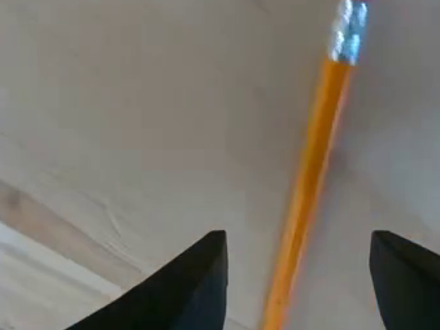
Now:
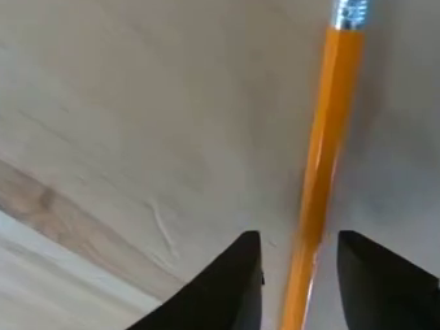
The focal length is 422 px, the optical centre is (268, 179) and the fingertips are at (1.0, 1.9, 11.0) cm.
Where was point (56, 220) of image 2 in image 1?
[25, 217]
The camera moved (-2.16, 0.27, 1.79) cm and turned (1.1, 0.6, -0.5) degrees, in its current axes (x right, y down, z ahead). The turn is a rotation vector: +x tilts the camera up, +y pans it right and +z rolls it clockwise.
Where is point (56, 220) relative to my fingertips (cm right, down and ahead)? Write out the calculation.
In image 1: (25, 217)
Lens distortion: small
Corrected for the turn = (25, 217) rotated by (-1.1, -0.6, 0.5) degrees = (18, 223)
Disparity in x = 18 − 56 = -38 px
Pixels from centre = 18 − 268 = -250 px
Depth = (focal length × move right − pixels from centre × move ahead) ÷ disparity = (422 × (-2.16) − (-250) × 1.79) ÷ (-38) = (-911.52 − (-447.5)) ÷ (-38) = -464.02 ÷ (-38) = 12.2 cm
Right of the camera = (x − centre x) × depth ÷ focal length = (56 − 268) × 12.2 ÷ 422 = -6.1 cm
Down from the camera = (y − centre y) × depth ÷ focal length = (220 − 179) × 12.2 ÷ 422 = 1.2 cm
Offset = (right, down, depth) − fingertips = (-6.1, 1.2, 12.2) − (1.0, 1.9, 11.0) = (-7.1, -0.7, 1.2) cm
If I closed now, would that point be between the fingertips? no
